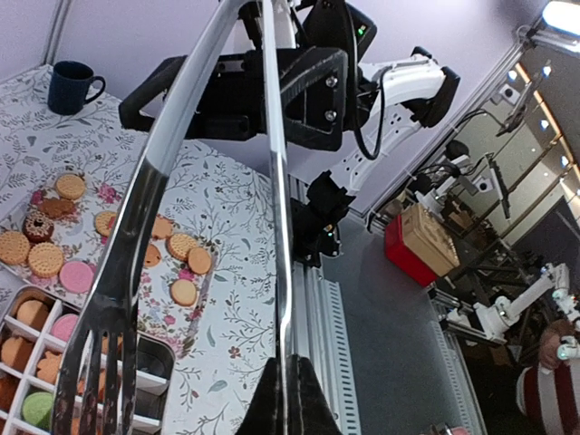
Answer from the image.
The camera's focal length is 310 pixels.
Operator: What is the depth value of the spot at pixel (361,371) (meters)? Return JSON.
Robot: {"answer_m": 0.48}
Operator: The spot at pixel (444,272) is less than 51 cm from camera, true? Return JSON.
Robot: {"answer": false}
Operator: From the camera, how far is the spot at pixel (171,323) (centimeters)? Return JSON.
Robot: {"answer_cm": 36}
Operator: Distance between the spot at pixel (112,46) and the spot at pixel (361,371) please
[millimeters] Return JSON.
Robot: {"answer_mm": 881}
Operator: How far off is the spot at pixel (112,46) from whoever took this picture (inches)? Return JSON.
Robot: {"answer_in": 23}
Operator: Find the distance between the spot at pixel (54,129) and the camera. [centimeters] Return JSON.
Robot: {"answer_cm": 45}
